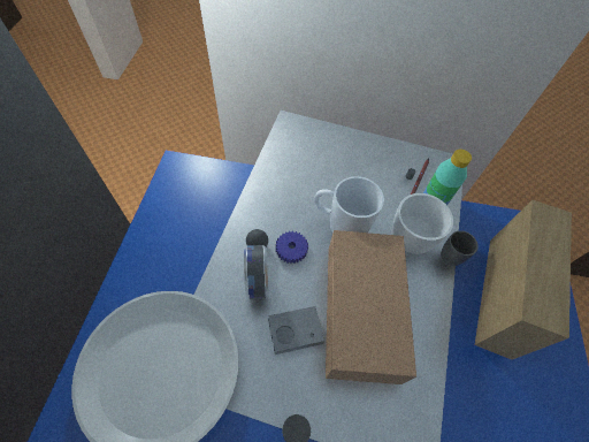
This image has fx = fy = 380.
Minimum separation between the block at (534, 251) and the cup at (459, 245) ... 1.5 inches
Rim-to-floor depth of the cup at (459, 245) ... 1.8 inches
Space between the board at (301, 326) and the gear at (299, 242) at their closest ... 3.4 inches
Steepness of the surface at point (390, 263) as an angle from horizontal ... 0 deg
